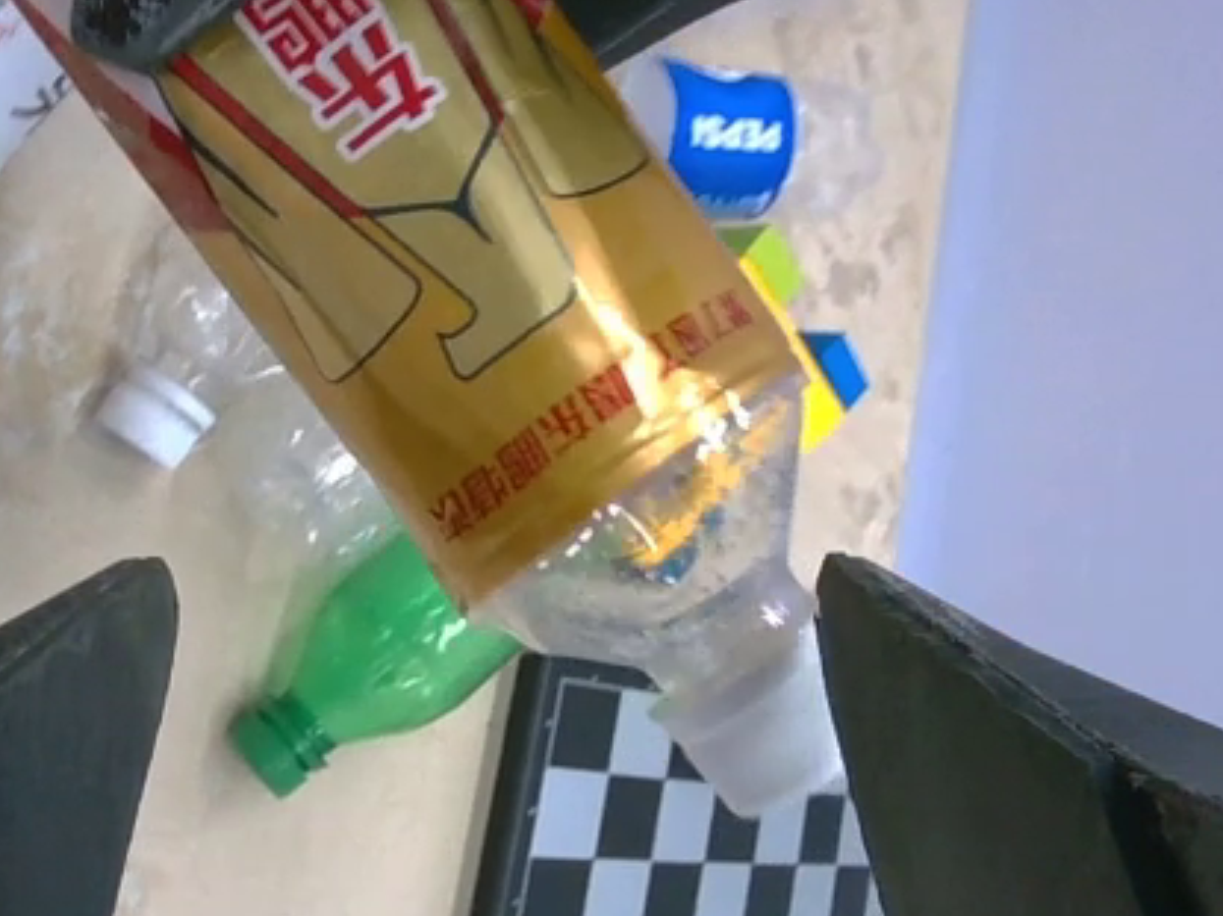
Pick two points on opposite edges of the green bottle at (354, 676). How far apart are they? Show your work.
Real size ≈ 4.8 cm
Edge pixels: (308, 630), (406, 728)
Apparent size = √((406 - 308)² + (728 - 630)²) = 139 px
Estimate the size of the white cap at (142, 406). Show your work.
Real size ≈ 2.9 cm
Edge pixels: (114, 388), (195, 442)
Apparent size = √((195 - 114)² + (442 - 388)²) = 97 px
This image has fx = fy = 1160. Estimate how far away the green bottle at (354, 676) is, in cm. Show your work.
Distance = focal length · real size / apparent size = 1160 · 4.8 / 139 = 40.1 cm
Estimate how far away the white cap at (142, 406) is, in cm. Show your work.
Distance = focal length · real size / apparent size = 1160 · 2.9 / 97 = 34.7 cm
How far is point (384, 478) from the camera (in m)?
0.157
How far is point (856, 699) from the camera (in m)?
0.132
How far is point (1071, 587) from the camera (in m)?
0.619
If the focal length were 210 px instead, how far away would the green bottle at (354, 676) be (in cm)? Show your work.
Distance = focal length · real size / apparent size = 210 · 4.8 / 139 = 7.3 cm
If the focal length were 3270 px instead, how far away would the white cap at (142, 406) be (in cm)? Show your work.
Distance = focal length · real size / apparent size = 3270 · 2.9 / 97 = 97.8 cm
